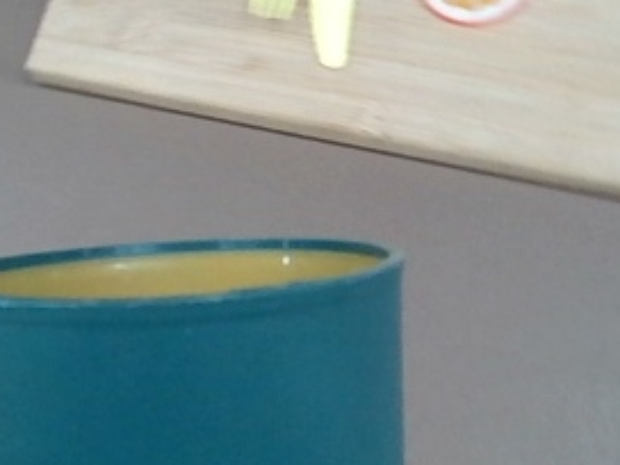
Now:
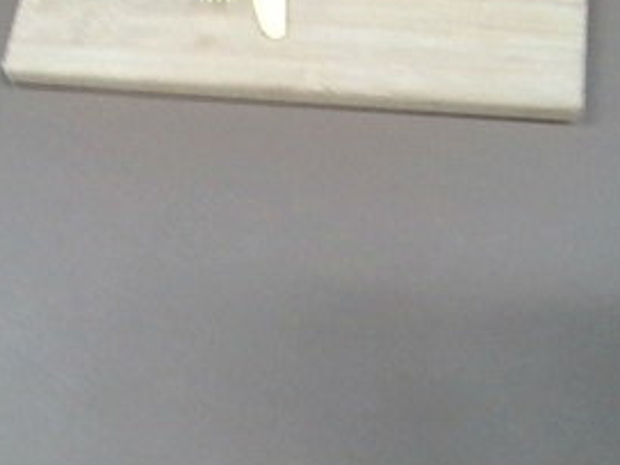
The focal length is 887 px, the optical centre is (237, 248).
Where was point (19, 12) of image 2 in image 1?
[50, 4]
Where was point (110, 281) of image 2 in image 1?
hidden
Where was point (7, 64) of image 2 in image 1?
[31, 63]
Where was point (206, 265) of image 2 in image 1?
hidden
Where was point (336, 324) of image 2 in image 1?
hidden
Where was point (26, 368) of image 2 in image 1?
hidden
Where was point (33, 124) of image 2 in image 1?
[54, 131]
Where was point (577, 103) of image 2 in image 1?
out of view
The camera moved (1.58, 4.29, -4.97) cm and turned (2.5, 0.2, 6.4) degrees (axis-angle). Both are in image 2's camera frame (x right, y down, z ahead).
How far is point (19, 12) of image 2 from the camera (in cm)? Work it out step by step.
Same point in image 1: (50, 4)
Lens distortion: small
Corrected for the turn = (50, 4) rotated by (-2.5, -0.2, -6.4) degrees = (25, 67)
Shift in y = 67 - 12 = 55 px
Pixels from centre = 67 - 248 = -181 px
Depth = (focal length * move down - pixels from centre * move ahead) / shift = (887 * 4.29 - (-181) * (-4.97)) / 55 = (3805.23 - 899.57) / 55 = 2905.66 / 55 = 52.8 cm
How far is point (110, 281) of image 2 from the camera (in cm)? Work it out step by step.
Same point in image 1: hidden, so can't triangulate
Depth ~ 48.4 cm
